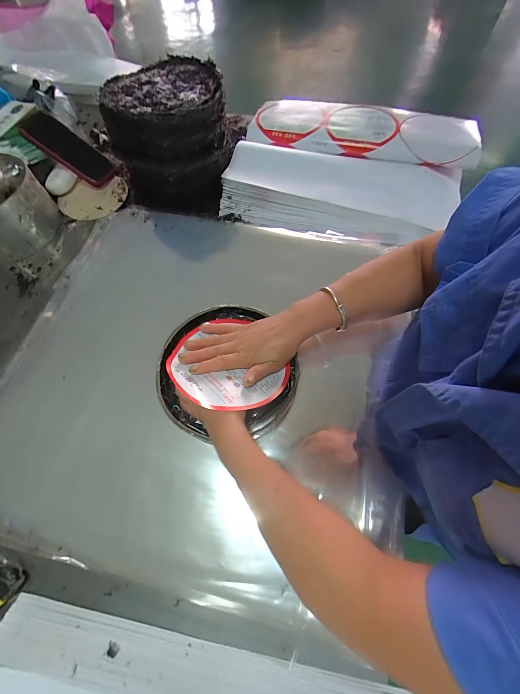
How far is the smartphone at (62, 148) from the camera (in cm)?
58.2
